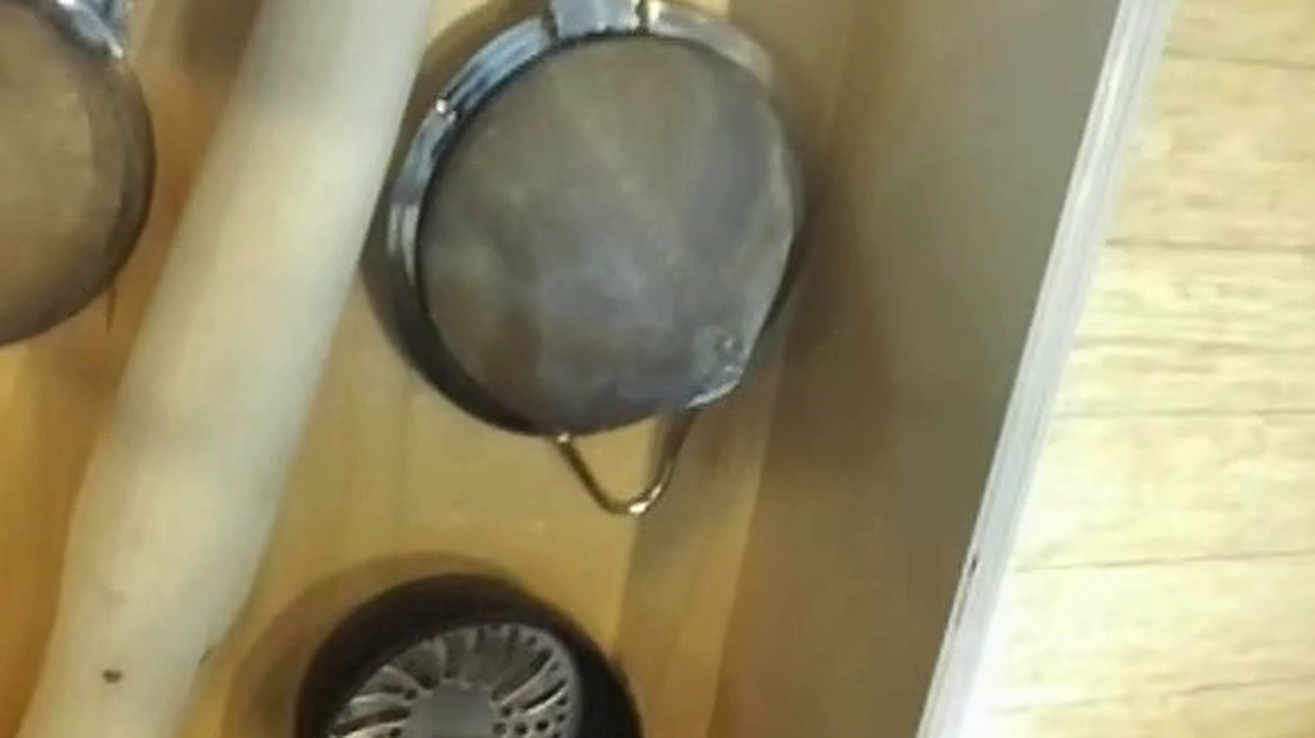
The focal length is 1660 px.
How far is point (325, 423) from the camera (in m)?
0.368
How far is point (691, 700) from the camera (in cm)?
45.3
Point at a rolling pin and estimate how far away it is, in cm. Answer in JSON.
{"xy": [196, 448], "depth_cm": 31.8}
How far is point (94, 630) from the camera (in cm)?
33.0
